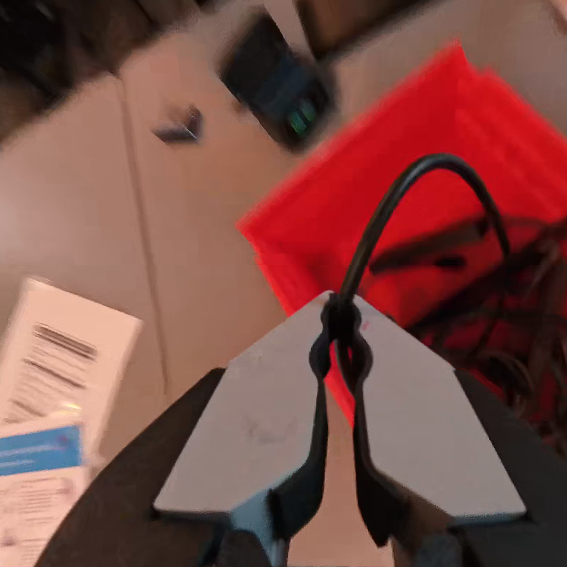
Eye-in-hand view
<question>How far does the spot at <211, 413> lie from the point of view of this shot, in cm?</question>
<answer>8.3</answer>
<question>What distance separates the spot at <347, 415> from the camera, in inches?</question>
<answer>10.4</answer>
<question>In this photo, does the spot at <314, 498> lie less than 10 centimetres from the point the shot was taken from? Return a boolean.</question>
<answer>true</answer>
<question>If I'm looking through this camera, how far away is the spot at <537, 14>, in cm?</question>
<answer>37.1</answer>
